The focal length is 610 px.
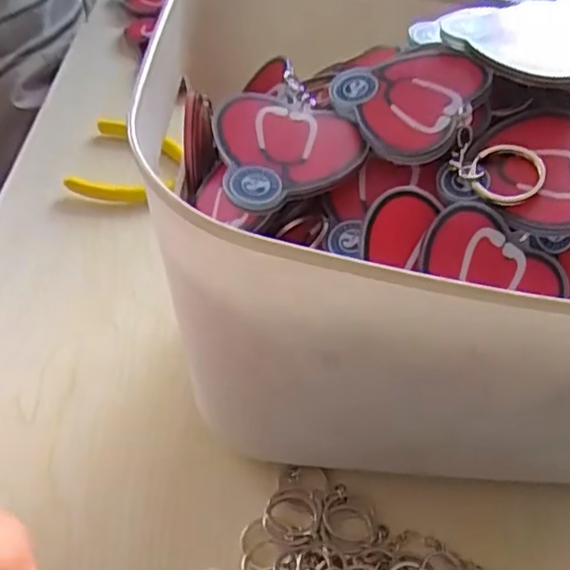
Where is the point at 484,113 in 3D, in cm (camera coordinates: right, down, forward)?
(7.0, -5.9, 21.8)

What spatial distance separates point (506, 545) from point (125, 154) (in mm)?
335

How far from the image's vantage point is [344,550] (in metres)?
0.248

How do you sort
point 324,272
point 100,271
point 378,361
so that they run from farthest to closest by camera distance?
point 100,271, point 378,361, point 324,272

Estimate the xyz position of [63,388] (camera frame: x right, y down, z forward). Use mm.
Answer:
(-107, 53, 317)

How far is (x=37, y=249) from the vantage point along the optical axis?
15.11 inches

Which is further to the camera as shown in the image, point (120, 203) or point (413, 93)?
point (120, 203)

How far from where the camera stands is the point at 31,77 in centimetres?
78.2

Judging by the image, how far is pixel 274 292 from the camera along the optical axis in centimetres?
17.8

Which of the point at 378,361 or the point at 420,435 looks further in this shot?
the point at 420,435

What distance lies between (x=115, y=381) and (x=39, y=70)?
58.0 cm

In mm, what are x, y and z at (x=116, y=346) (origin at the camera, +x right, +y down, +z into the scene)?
(-86, 34, 335)

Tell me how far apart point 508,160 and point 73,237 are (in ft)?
0.885

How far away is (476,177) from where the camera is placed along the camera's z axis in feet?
0.671

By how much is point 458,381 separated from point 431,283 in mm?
49

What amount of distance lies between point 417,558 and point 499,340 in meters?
0.129

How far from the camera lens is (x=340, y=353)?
0.627 feet

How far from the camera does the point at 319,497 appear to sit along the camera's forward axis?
271 mm

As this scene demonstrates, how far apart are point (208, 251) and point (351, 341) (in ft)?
0.160

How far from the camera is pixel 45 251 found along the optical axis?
1.256 ft

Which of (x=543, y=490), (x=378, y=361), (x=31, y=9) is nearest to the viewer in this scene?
(x=378, y=361)

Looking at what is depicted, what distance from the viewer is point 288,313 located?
18.3 cm

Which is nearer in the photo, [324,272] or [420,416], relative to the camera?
[324,272]
